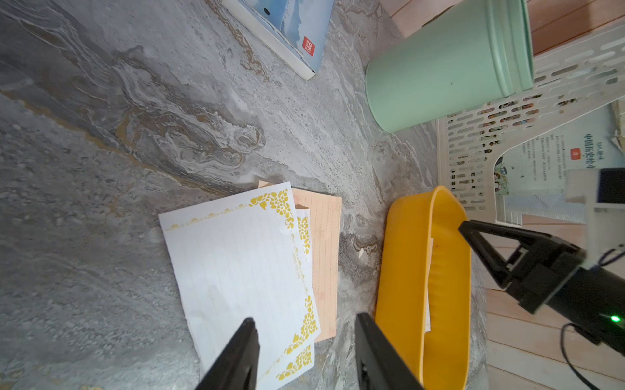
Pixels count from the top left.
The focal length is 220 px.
[request] For this image, determine the depth of point (211, 265). I need it in m.
[reply] 0.149
[request] For point (178, 372) and point (419, 33), which is farther from the camera?
[reply] point (419, 33)
[request] Point (152, 185): less than 0.06 m from camera? Return a boolean.
[reply] false
[request] Is point (184, 268) more than 0.3 m from where the picture was taken? Return a boolean.
[reply] false
[request] How far from the camera would you say point (124, 313) is (m)?
[reply] 0.126
